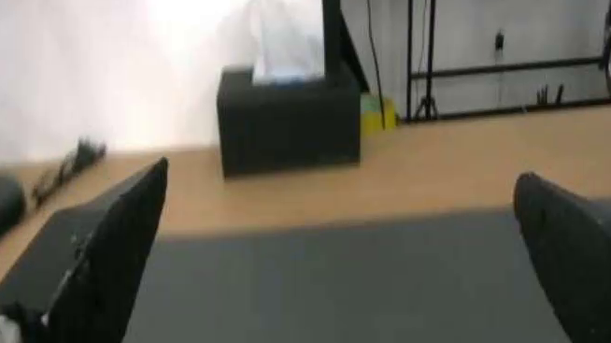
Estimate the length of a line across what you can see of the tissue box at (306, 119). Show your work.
Real size ~ 19.6 cm
Edge pixels: (218, 123), (358, 117)
Size in the image = sqrt((358 - 218)**2 + (123 - 117)**2) = 140 px
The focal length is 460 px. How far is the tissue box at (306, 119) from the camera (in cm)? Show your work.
Distance from the camera = focal length * real size / size in the image = 460 * 19.6 / 140 = 64.4 cm
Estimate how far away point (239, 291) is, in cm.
46.1
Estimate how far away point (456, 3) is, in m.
2.875
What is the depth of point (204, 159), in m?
0.721
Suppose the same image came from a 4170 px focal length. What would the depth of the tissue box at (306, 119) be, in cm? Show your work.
Distance from the camera = focal length * real size / size in the image = 4170 * 19.6 / 140 = 583.8 cm
